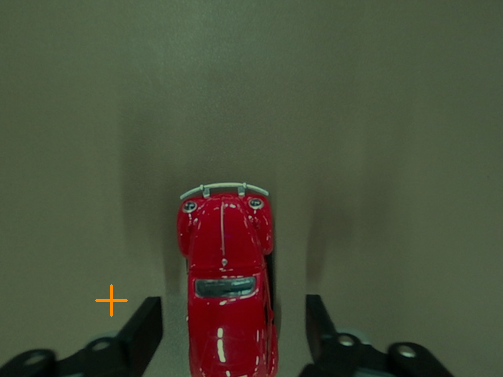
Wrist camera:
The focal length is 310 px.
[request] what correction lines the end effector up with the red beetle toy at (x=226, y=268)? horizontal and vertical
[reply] Left 0.2cm / up 3.1cm.
